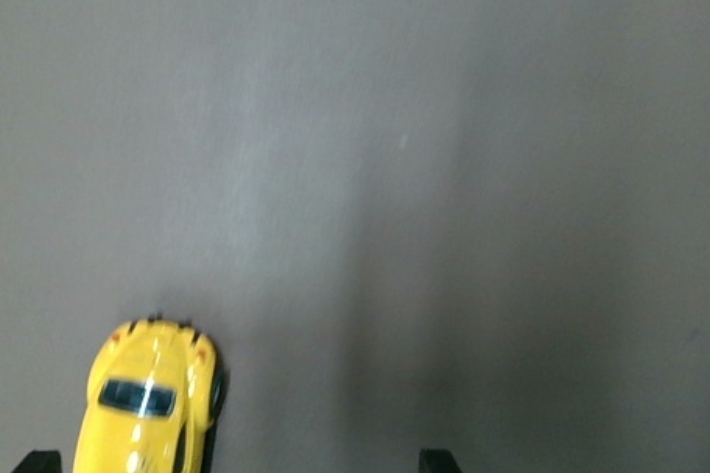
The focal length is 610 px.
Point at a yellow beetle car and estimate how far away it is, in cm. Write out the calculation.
Position in the image: (156, 378)
Endpoints: (76, 449), (201, 467)
Apparent size = √((201 − 76)² + (467 − 449)²) = 126 px
True size ≈ 4.4 cm
Distance = focal length × true size ÷ apparent size = 610 × 4.4 ÷ 126 = 21.3 cm
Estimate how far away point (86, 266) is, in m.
0.237
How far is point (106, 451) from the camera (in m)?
0.202
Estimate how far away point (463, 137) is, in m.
0.219
